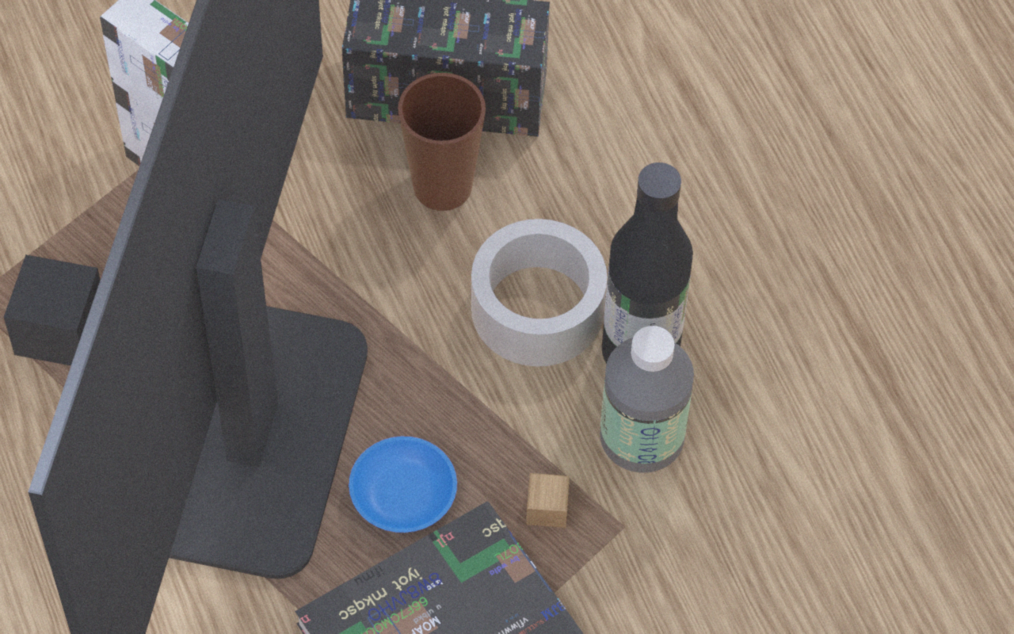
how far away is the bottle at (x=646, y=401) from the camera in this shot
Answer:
6.3 feet
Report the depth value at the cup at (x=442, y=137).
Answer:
7.0 feet
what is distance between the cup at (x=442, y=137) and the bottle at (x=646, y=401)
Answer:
1.0 feet
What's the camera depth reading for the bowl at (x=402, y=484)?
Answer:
6.6 feet
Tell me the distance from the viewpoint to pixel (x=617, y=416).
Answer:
6.4 feet
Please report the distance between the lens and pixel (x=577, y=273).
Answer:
6.8 feet
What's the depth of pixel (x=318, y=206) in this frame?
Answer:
7.0 feet
